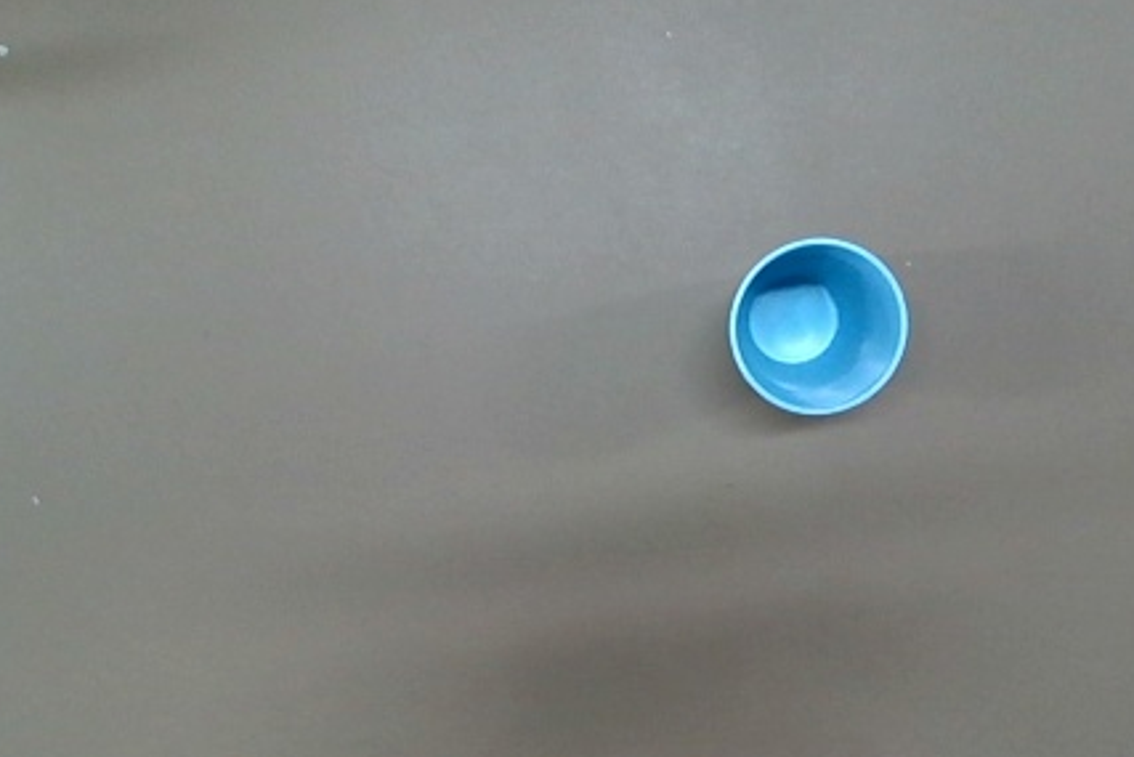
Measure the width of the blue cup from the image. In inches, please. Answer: 3.5 inches
